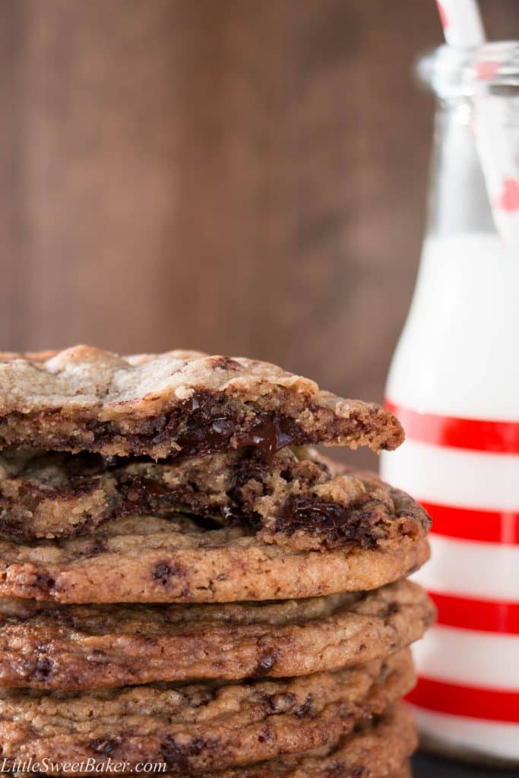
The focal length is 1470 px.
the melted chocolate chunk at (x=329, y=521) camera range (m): 0.257
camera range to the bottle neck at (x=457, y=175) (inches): 12.7
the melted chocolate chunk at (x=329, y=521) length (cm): 1.7
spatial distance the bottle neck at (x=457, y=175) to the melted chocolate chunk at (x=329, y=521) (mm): 101
